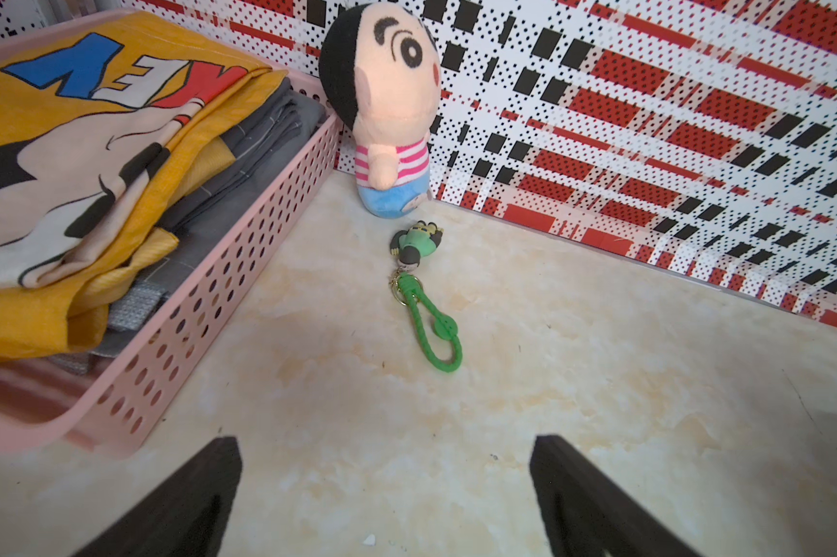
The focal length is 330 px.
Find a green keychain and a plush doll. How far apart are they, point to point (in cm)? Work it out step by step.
Green keychain: at (416, 242), depth ≈ 32.1 cm
Plush doll: at (378, 62), depth ≈ 24.3 cm
Difference across the image ≈ 12.5 cm
Depth difference = 32.1 − 24.3 = 7.8 cm
Distance = √(difference across the image² + depth difference²) = √(12.5² + 7.8²) = 14.7 cm
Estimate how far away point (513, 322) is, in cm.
31.8
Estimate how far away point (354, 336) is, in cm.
26.9
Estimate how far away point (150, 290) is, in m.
0.18
